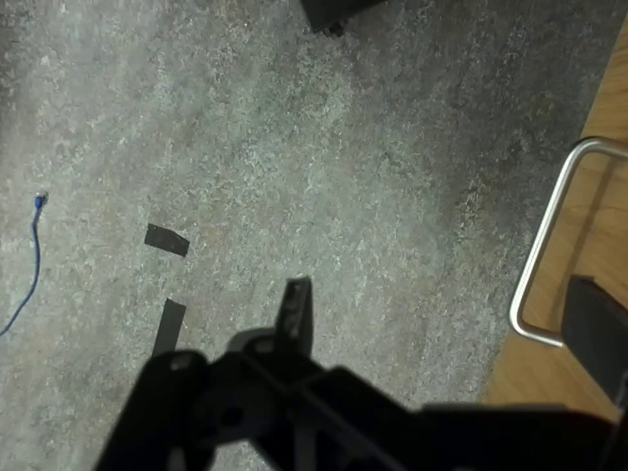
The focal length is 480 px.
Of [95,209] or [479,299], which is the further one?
[95,209]

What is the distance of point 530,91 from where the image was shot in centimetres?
93.2

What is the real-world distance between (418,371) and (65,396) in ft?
2.885

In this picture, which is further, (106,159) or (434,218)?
(106,159)

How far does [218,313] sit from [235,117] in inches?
17.64

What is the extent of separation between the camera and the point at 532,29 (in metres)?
0.908

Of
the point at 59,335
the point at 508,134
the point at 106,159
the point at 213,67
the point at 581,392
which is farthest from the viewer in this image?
the point at 59,335

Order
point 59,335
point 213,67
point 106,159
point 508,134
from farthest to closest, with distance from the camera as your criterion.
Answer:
point 59,335 → point 106,159 → point 213,67 → point 508,134

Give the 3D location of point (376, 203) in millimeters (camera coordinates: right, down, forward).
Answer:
(135, -68, 1027)

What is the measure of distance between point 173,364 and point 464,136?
955mm

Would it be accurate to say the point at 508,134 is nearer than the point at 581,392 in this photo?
No

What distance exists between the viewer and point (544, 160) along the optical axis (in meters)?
0.955

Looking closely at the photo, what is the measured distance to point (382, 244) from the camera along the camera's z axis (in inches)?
41.06

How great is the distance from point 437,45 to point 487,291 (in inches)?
20.63

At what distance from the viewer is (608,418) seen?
0.621 ft

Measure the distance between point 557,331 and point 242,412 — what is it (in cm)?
19.4

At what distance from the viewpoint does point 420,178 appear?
3.284ft

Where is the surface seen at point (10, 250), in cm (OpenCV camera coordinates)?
(-71.0, 3.6, 117.8)

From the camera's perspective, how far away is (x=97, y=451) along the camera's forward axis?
126.8cm

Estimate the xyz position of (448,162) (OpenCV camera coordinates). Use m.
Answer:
(0.281, -0.152, 0.985)

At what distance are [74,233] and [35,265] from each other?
0.133 metres

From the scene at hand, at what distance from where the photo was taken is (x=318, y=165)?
103.0 centimetres

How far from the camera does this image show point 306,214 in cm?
105.6
